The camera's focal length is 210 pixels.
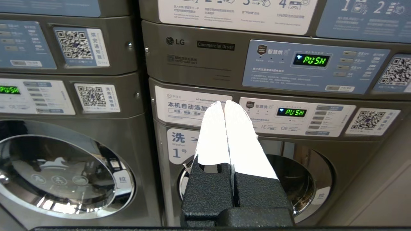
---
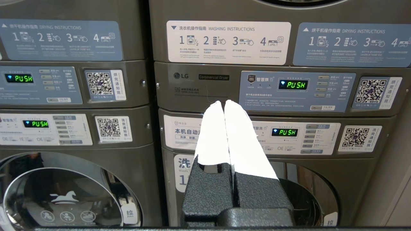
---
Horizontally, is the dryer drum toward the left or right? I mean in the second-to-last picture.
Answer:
left
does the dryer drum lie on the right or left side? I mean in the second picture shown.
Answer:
left
